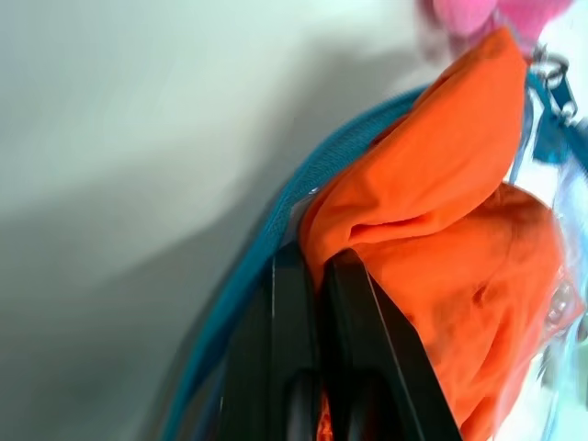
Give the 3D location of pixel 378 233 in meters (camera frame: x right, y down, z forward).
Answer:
(0.023, 0.003, 0.092)

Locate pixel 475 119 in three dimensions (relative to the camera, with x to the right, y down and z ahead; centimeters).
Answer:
(5.4, -2.9, 10.3)

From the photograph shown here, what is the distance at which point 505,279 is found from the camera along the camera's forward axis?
0.408ft

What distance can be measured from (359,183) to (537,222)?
8.8 centimetres

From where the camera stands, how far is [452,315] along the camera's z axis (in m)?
0.11

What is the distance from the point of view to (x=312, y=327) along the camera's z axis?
0.06 meters

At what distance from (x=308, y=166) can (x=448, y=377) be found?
7.9cm

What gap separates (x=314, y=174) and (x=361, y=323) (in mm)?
43

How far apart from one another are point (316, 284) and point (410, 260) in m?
0.04

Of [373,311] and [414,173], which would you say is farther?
[414,173]

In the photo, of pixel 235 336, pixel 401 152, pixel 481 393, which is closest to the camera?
pixel 235 336

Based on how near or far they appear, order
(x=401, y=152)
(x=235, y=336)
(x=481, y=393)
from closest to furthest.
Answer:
(x=235, y=336) < (x=401, y=152) < (x=481, y=393)

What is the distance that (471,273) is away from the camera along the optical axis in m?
0.12

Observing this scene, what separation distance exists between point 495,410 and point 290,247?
0.12m

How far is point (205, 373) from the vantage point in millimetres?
76

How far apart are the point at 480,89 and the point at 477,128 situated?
0.035ft

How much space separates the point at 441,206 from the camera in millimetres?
104

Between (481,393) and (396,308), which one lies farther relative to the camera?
(481,393)

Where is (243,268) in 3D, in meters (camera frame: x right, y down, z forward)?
(-0.010, 0.011, 0.084)

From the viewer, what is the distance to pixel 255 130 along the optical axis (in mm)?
101

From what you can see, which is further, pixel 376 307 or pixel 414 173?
pixel 414 173

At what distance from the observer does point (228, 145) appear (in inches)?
3.79

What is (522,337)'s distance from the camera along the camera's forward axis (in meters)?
0.13
